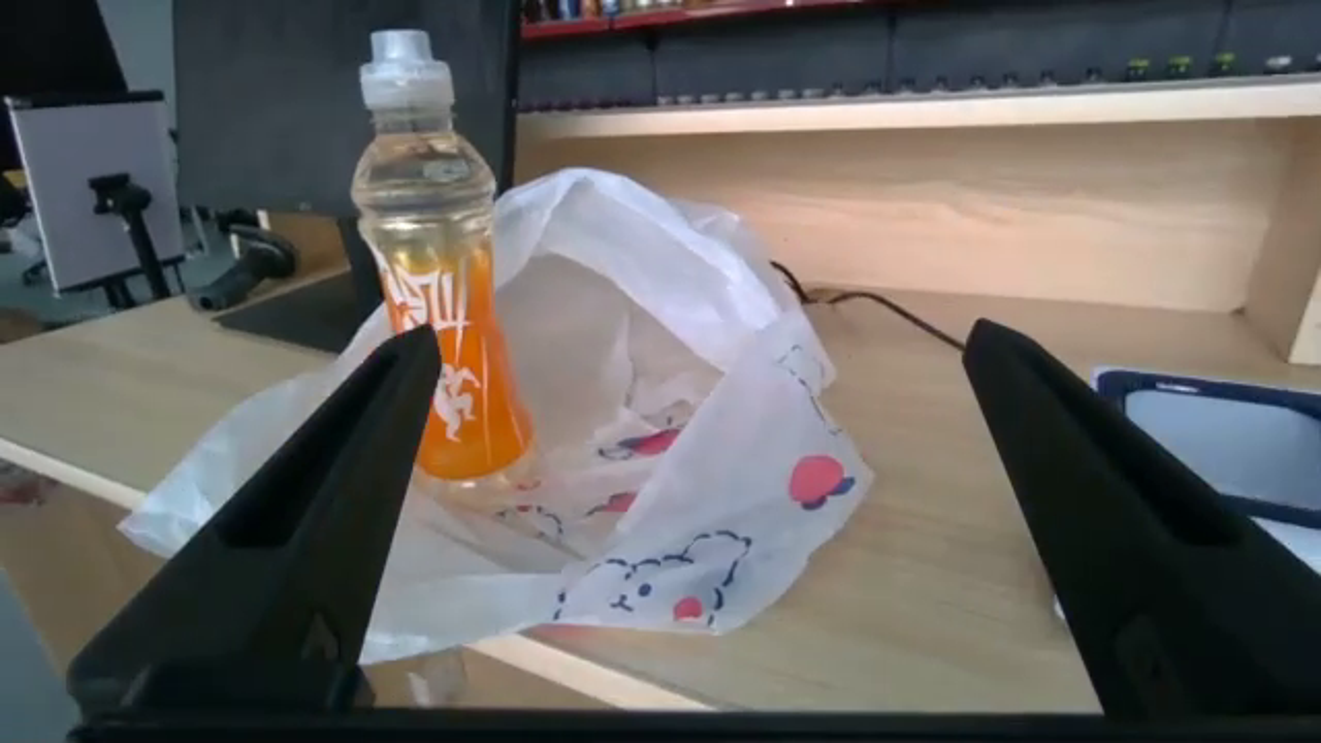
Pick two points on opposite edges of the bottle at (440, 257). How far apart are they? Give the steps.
True size ≈ 5.2 cm
Endpoints: (380, 271), (490, 247)
Size in the image = √((490 − 380)² + (271 − 247)²) = 113 px
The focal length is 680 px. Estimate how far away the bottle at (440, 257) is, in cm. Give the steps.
Distance = focal length × true size ÷ size in the image = 680 × 5.2 ÷ 113 = 31.3 cm
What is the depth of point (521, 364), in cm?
46.3
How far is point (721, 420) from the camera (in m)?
0.321
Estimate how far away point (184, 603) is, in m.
0.066
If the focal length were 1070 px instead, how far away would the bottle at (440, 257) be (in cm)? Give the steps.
Distance = focal length × true size ÷ size in the image = 1070 × 5.2 ÷ 113 = 49.2 cm
